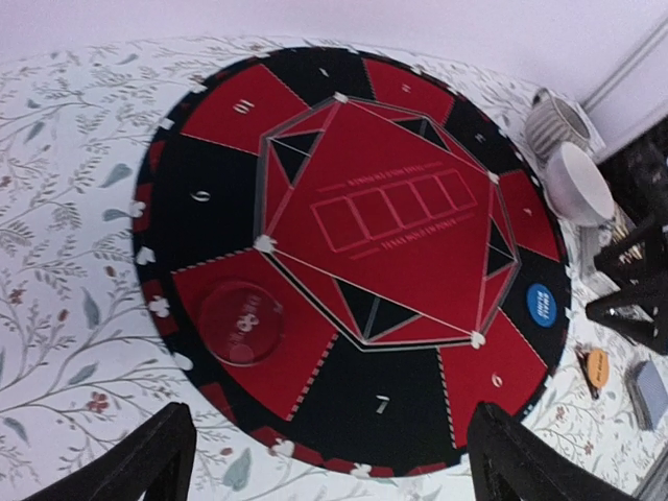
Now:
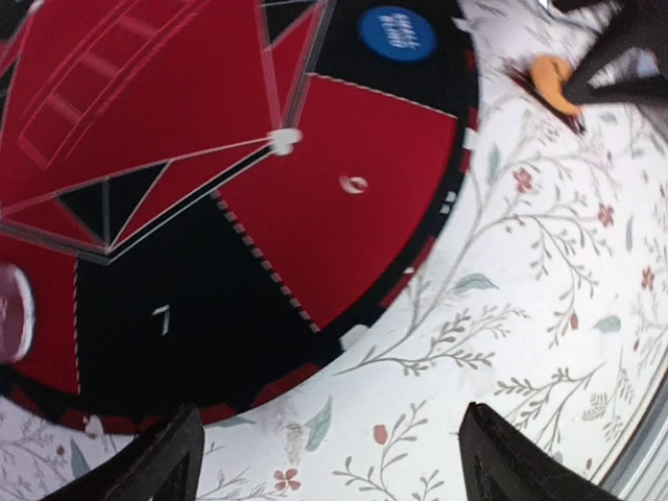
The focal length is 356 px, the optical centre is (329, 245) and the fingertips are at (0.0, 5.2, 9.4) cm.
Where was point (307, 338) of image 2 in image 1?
[448, 449]
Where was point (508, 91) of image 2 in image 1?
[572, 362]
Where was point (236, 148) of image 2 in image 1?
[455, 330]
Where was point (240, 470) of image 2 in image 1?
out of view
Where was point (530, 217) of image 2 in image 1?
[555, 433]
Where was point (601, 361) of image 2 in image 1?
out of view
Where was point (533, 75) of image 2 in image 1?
[588, 358]
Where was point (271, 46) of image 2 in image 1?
[487, 277]
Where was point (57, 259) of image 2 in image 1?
[321, 322]
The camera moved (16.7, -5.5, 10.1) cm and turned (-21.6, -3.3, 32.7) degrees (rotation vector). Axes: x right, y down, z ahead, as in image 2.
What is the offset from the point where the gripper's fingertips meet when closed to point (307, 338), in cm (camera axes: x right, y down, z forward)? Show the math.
In image 1: (448, 449)
Lens distortion: too large to triangulate
Depth by eye ≈ 16.5 cm
Right of the camera = (x − centre x) × depth / focal length = (307 − 329) × 16.5 / 356 = -1.0 cm
Down from the camera = (y − centre y) × depth / focal length = (338 − 245) × 16.5 / 356 = 4.3 cm
Offset = (right, down, depth) − fingertips = (-1.0, 4.3, 16.5) − (0.0, 5.2, 9.4) = (-1.0, -0.9, 7.1) cm
Would the fingertips close on that exact spot? no
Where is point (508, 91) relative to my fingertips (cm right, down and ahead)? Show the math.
In image 1: (572, 362)
Lens distortion: too large to triangulate
Depth by eye ≈ 19.9 cm
Right of the camera ≈ 11.8 cm
Down from the camera ≈ -10.1 cm
Offset = (right, down, depth) − fingertips = (11.8, -10.1, 19.9) − (0.0, 5.2, 9.4) = (11.8, -15.3, 10.5) cm
Would the fingertips close on that exact spot? no
